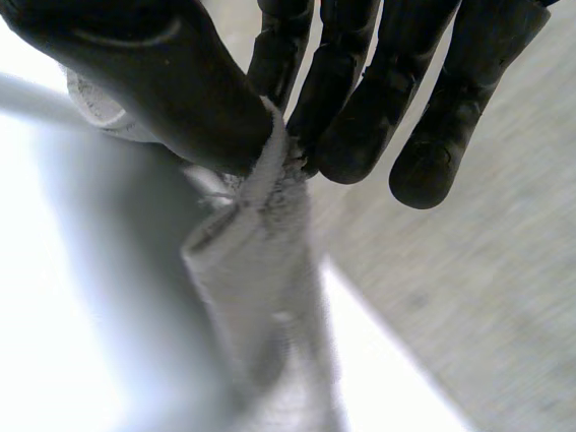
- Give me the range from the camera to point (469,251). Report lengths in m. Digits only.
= 0.557
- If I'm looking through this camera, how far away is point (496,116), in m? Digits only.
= 0.544
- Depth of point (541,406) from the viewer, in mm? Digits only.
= 502
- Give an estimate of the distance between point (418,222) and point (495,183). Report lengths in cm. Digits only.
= 11.9
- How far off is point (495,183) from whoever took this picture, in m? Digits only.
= 0.542
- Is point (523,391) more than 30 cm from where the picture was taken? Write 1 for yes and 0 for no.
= 1
